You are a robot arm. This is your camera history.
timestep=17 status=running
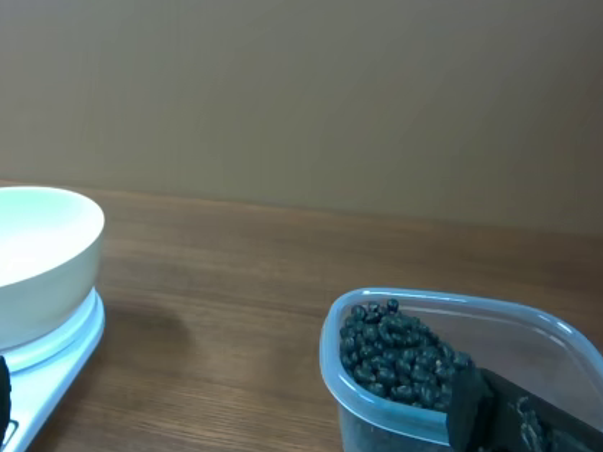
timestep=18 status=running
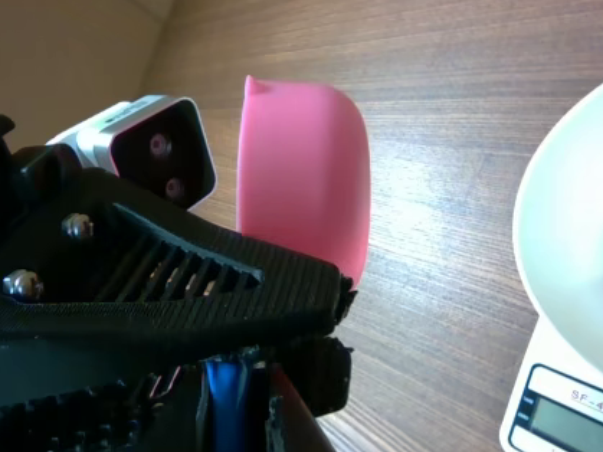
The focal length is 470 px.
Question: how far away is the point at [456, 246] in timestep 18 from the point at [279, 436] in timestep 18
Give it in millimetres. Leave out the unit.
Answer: 334

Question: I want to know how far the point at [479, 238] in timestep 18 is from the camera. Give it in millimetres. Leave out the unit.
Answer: 369

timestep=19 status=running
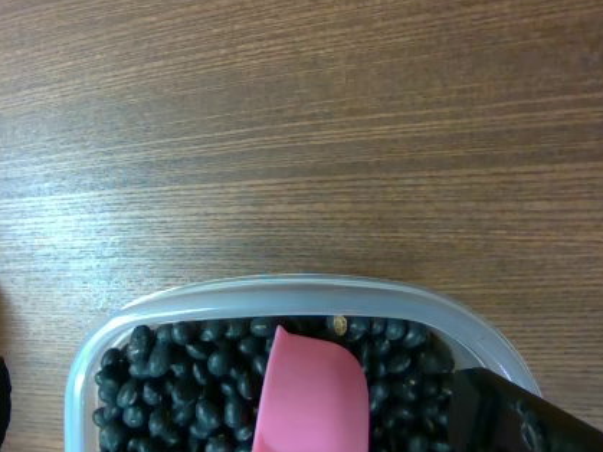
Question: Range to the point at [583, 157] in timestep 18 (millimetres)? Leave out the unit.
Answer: 264

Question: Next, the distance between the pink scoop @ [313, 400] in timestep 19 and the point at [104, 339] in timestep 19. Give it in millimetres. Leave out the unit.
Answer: 79

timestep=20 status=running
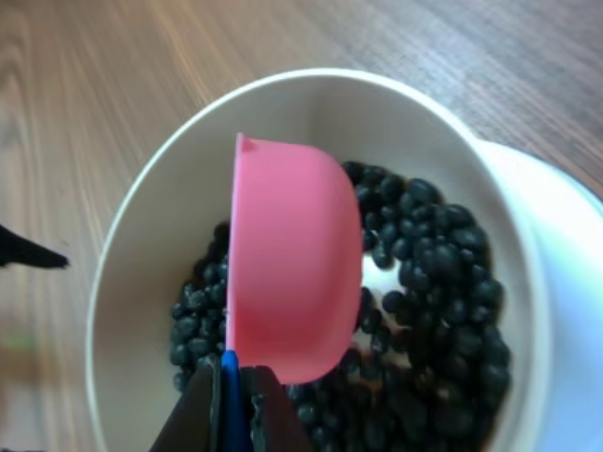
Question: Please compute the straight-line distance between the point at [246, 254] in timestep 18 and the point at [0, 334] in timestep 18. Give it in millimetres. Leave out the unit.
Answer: 49

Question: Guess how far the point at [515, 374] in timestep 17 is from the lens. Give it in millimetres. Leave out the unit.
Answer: 338

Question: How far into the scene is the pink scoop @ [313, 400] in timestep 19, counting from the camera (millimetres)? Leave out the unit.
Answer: 148

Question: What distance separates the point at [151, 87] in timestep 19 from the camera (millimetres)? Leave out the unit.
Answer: 250

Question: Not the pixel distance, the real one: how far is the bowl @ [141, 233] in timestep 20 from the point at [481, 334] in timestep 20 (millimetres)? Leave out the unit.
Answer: 130

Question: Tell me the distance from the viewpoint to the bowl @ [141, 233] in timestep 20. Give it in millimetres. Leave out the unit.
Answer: 185

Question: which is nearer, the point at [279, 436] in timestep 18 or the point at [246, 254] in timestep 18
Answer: point at [279, 436] in timestep 18

